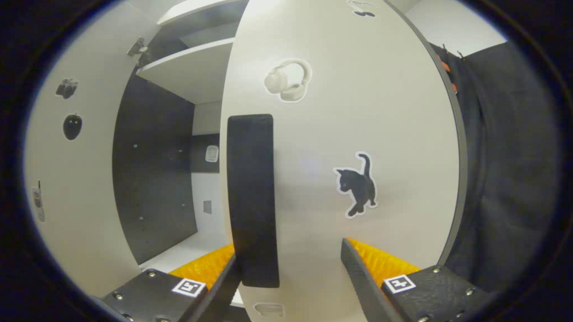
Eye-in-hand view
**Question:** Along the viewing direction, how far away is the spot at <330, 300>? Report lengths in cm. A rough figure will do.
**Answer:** I'd say 14 cm.

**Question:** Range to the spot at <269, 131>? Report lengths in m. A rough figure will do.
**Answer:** 0.11 m or so.

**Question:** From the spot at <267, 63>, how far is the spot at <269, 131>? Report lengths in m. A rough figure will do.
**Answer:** Close to 0.10 m.

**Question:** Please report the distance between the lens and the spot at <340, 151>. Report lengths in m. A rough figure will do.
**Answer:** Close to 0.14 m.

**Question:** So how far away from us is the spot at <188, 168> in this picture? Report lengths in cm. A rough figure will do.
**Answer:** The depth is 44 cm.

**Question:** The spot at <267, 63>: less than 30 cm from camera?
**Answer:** yes

